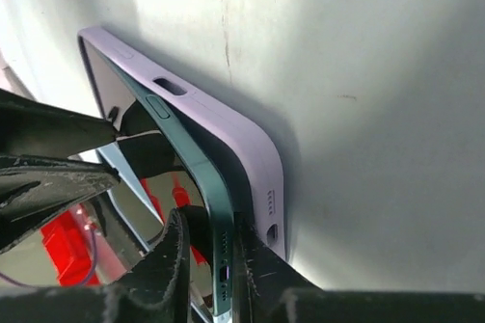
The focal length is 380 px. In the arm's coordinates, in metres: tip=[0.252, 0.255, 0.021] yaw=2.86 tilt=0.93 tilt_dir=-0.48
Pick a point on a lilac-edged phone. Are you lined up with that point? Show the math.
Lilac-edged phone: pixel (220, 128)
Going straight down, the gripper lands at: (244, 201)
Gap right in the picture ≈ 0.005 m, after correcting for the viewing angle (in raw pixels, the point is left of the landing spot)
Gap up in the picture ≈ 0.045 m
Picture right, in the arm's axes = (cos(yaw), sin(yaw)) = (cos(2.86), sin(2.86)) = (-0.961, 0.278)
Picture up, in the arm's axes = (-sin(yaw), cos(yaw)) = (-0.278, -0.961)
Move = gap right · picture right + gap up · picture up = 0.005 · (-0.961, 0.278) + 0.045 · (-0.278, -0.961) = (-0.017, -0.042) m
New position = tip + move = (0.252, 0.255) + (-0.017, -0.042) = (0.235, 0.213) m
Distance to move = √((-0.017)² + (-0.042)²) = 0.045 m
Lined up (within 0.02 m)? 0.045 ≥ 0.02, so no
